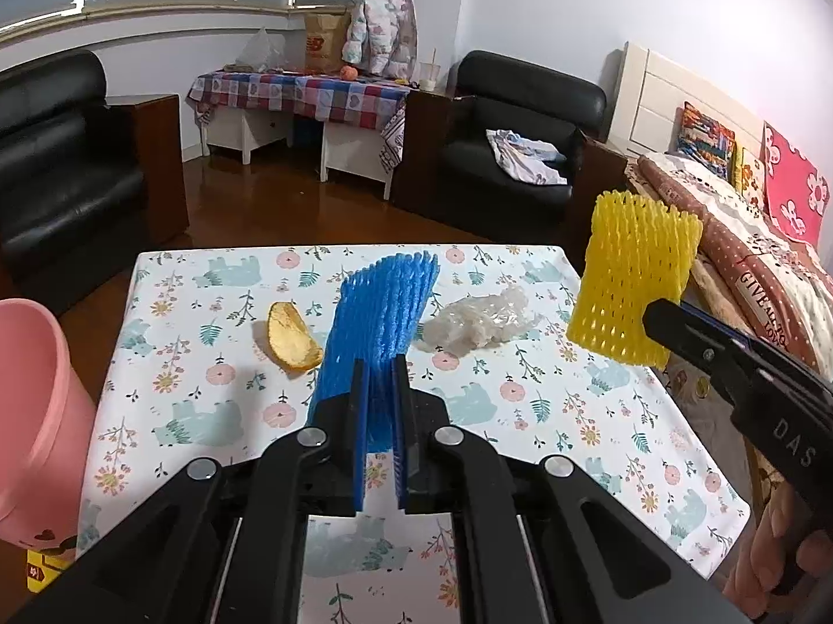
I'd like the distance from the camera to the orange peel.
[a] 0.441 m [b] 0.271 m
[b]
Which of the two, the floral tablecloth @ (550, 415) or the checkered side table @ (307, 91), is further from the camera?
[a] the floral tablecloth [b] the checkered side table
[b]
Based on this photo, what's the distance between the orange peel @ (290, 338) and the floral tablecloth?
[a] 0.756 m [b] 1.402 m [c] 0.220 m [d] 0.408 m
[c]
